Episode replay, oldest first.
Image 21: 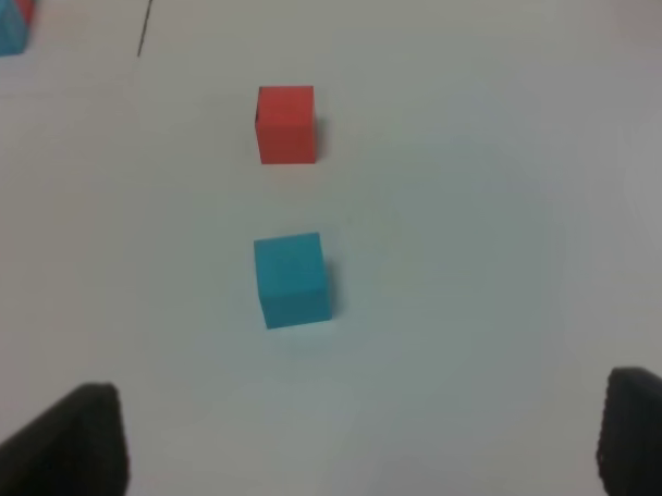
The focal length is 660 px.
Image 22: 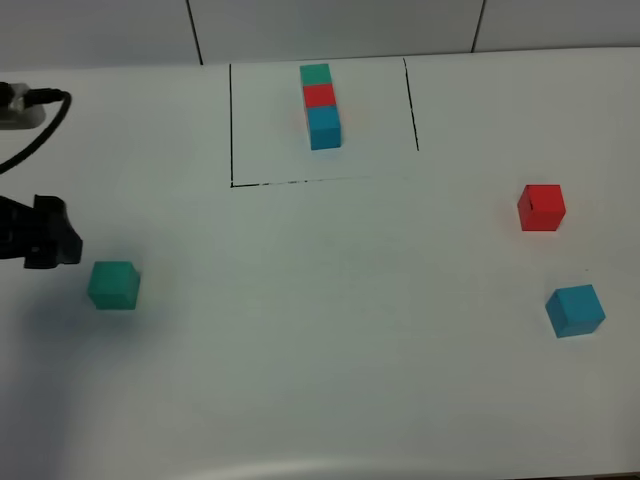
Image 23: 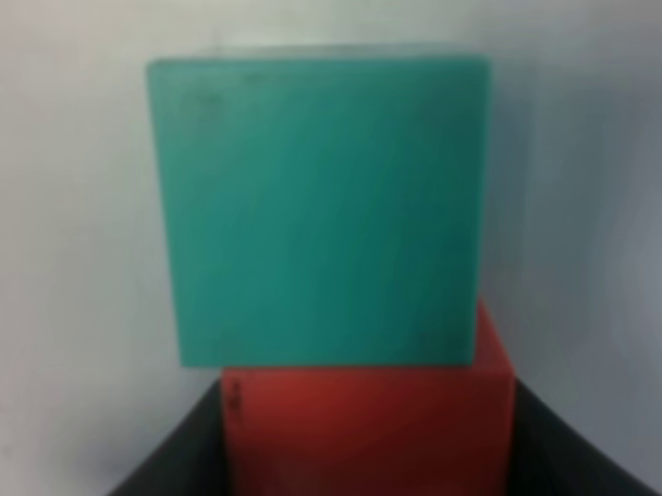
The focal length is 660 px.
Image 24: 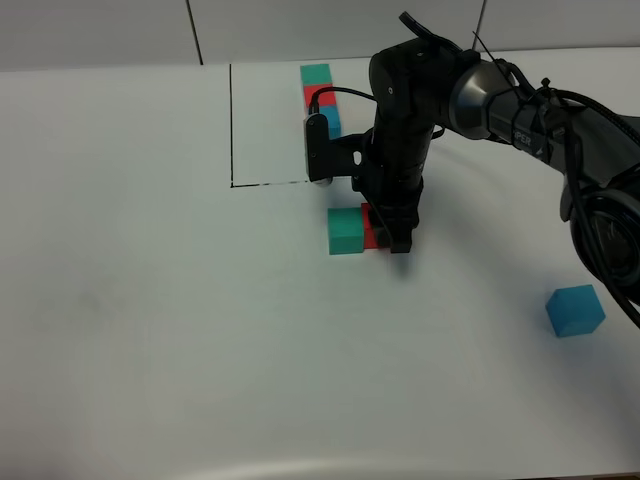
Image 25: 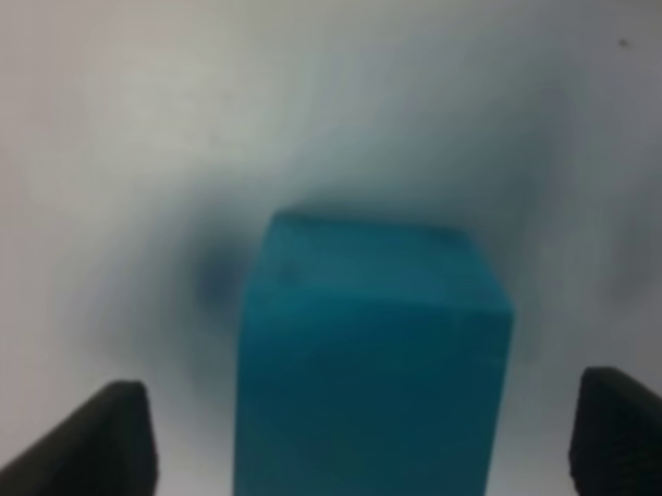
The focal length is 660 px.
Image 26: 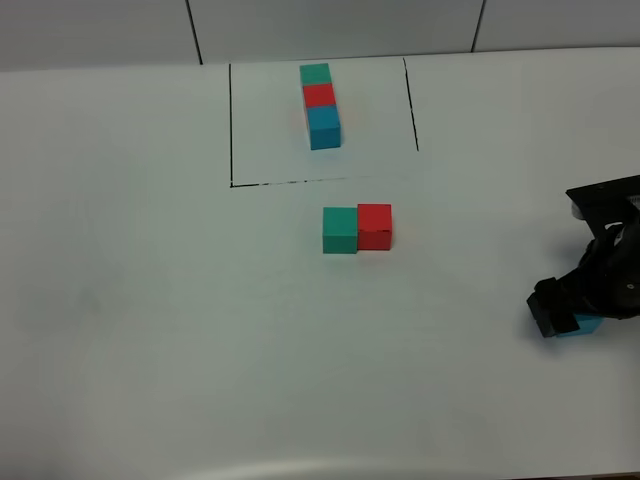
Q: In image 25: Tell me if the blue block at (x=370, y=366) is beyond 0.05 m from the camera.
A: yep
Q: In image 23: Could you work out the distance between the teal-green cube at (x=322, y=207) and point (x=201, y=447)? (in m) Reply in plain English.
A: Between the teal-green cube at (x=322, y=207) and point (x=201, y=447), the distance is 0.040 m.
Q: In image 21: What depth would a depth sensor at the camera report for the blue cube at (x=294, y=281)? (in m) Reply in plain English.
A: The blue cube at (x=294, y=281) has a depth from the camera of 0.373 m.
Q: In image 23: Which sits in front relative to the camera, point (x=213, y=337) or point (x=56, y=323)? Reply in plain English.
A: Of point (x=56, y=323) and point (x=213, y=337), the one nearer the lens is point (x=213, y=337).
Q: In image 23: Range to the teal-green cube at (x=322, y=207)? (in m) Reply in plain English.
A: Looking through the camera, the teal-green cube at (x=322, y=207) is about 0.082 m away.
